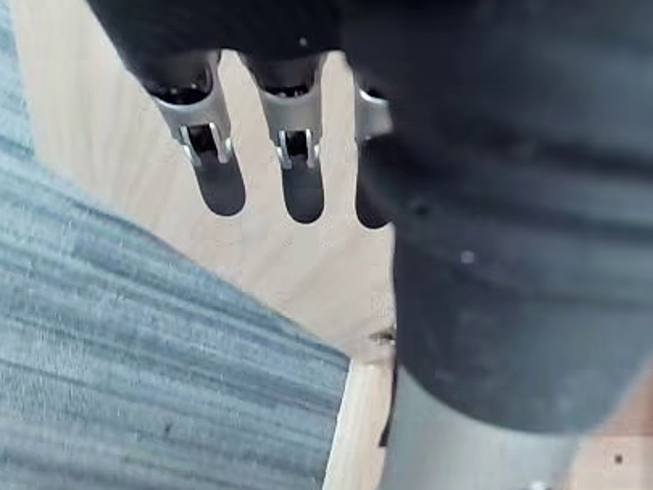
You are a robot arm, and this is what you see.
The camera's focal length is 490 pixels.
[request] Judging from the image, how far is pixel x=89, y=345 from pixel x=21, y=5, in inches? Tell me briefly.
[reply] Measured in 3D, the distance from pixel x=89, y=345 to pixel x=21, y=5 is 13.2 inches.
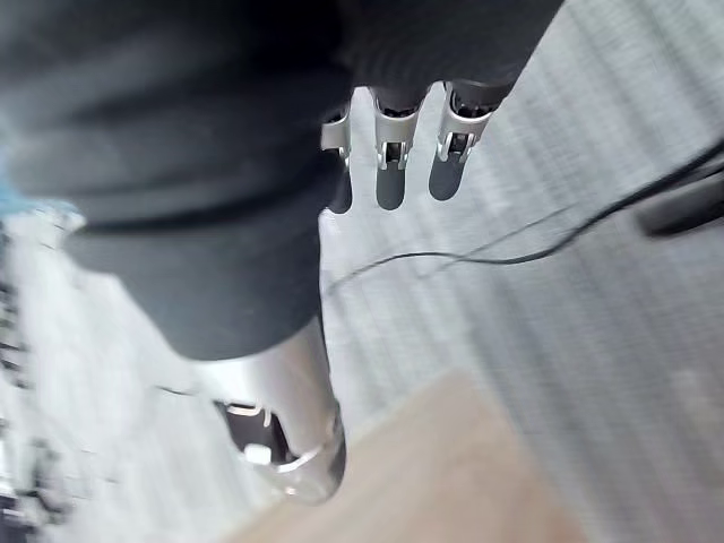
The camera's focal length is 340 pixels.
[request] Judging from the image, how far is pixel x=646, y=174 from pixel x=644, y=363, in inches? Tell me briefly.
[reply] Measured in 3D, the distance from pixel x=646, y=174 to pixel x=644, y=363 is 10.7 inches.
